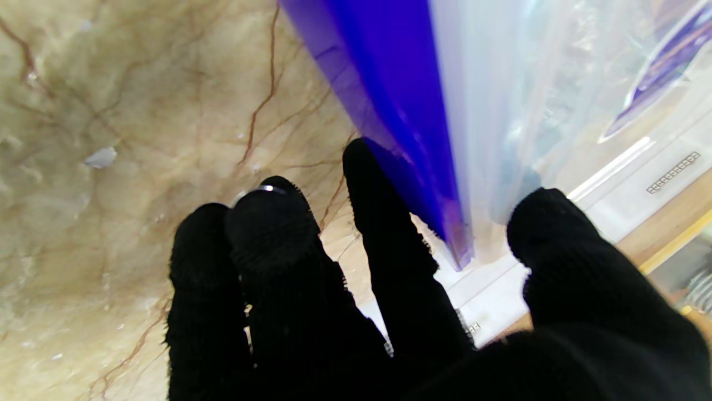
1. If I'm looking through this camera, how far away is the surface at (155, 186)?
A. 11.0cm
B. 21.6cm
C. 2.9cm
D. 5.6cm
A. 11.0cm
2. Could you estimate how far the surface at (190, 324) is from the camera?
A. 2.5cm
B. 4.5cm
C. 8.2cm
C. 8.2cm
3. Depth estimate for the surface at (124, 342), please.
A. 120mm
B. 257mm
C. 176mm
C. 176mm
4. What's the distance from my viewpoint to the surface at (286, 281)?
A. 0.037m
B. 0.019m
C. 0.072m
C. 0.072m
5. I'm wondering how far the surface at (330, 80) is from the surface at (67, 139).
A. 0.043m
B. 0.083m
B. 0.083m
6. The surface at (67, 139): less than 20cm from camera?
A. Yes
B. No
A. Yes
